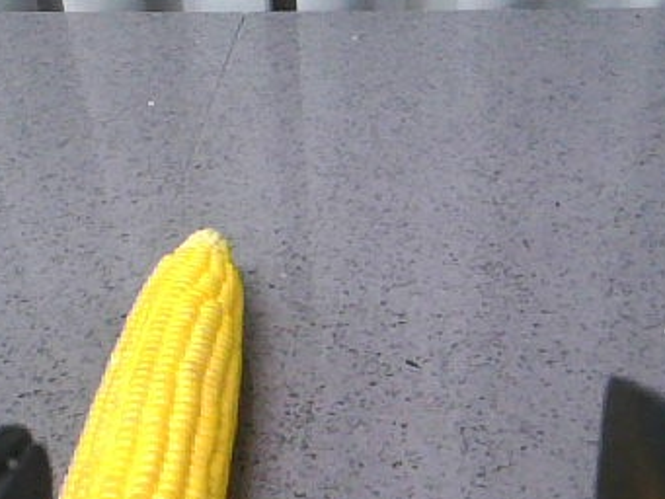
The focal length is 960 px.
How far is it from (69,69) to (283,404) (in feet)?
1.111

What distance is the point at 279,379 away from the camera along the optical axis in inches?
15.21

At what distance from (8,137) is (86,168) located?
65mm

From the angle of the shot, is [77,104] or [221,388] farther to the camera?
[77,104]

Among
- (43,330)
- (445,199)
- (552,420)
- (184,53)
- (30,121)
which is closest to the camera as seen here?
(552,420)

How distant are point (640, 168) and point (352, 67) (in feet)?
0.644

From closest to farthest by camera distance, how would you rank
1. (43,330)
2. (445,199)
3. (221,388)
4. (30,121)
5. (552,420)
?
(221,388), (552,420), (43,330), (445,199), (30,121)

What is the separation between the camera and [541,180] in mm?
498

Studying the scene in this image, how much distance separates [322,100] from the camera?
57.7 cm

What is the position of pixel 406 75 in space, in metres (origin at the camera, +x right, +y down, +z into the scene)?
(0.046, -0.109, 0.599)

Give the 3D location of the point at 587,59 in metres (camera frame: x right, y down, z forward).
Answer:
(0.161, -0.120, 0.607)

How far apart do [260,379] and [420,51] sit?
311mm

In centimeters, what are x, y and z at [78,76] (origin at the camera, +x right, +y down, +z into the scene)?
(-16.3, -11.1, 61.2)

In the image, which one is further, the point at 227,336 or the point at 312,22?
the point at 312,22

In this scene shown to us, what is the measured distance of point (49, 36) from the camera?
0.664 metres

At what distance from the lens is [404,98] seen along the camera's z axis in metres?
0.573

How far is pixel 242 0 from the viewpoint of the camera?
0.689m

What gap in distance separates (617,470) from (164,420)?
217 mm

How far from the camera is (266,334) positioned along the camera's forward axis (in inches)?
16.07

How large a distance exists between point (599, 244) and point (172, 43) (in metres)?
0.335

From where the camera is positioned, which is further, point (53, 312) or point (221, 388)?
point (53, 312)

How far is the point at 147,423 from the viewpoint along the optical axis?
30.6cm

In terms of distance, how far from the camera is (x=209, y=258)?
1.272 ft
